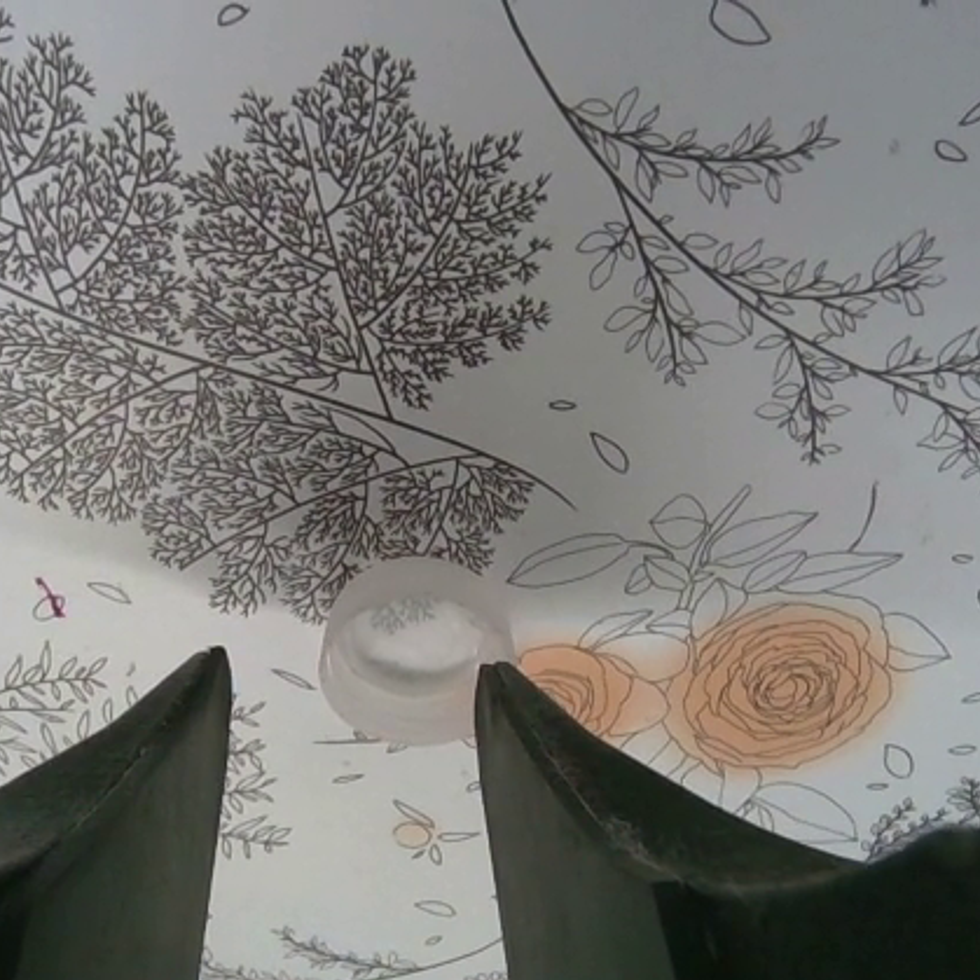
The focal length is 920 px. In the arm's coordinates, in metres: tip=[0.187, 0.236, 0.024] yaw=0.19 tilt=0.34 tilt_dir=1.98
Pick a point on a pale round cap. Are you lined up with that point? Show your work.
Pale round cap: pixel (415, 651)
Going straight down, the gripper lands at: (360, 619)
Error right in the image ≈ 0.010 m
Error up in the image ≈ -0.007 m
Image right, in the arm's axes = (cos(yaw), sin(yaw)) = (cos(0.19), sin(0.19)) = (0.982, 0.189)
Image up, in the arm's axes = (-sin(yaw), cos(yaw)) = (-0.189, 0.982)
Move = error right × image right + error up × image up = 0.010 × (0.982, 0.189) + (-0.007) × (-0.189, 0.982) = (0.011, -0.005) m
Goal = tip + move = (0.187, 0.236) + (0.011, -0.005) = (0.198, 0.231) m
Distance to move = √(0.011² + (-0.005)²) = 0.012 m
Lined up (within 0.02 m)? 0.012 < 0.02, so yes
